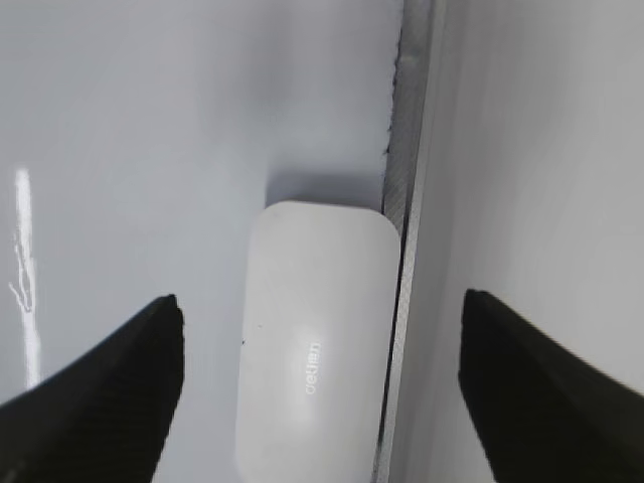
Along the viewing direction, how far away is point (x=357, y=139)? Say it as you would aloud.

twenty-two centimetres

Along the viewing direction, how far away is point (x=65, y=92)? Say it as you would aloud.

twenty-two centimetres

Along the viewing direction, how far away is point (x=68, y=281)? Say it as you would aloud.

twenty-four centimetres

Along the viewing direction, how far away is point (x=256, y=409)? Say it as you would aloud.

twenty-three centimetres

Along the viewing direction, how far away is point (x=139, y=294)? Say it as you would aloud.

twenty-four centimetres

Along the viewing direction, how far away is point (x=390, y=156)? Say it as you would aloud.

twenty-two centimetres

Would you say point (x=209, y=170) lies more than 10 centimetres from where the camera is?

yep

